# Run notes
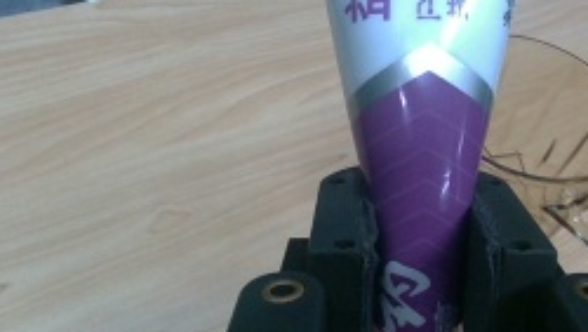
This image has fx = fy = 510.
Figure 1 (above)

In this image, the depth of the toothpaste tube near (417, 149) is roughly 84 mm.
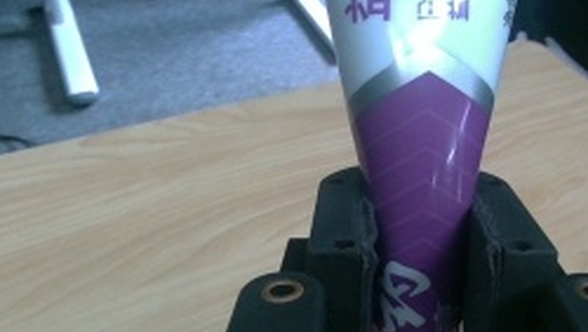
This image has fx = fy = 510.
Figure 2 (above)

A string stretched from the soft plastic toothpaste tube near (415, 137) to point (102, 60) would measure 1550 mm.
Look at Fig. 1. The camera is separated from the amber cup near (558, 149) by 222 mm.
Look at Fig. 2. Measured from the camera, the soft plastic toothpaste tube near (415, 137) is 84 mm away.
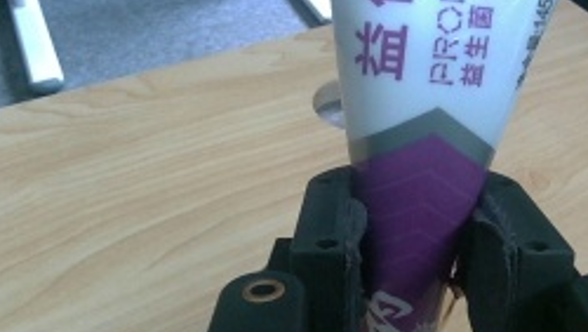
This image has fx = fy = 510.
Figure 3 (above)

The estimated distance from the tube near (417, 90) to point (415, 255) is 29 mm.
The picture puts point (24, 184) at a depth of 281 mm.
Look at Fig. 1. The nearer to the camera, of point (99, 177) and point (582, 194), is point (582, 194).
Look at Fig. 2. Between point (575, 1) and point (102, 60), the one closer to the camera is point (575, 1).
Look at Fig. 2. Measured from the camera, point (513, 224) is 80 mm away.
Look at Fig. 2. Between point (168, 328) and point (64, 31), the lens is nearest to point (168, 328).
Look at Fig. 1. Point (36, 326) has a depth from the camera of 231 mm.
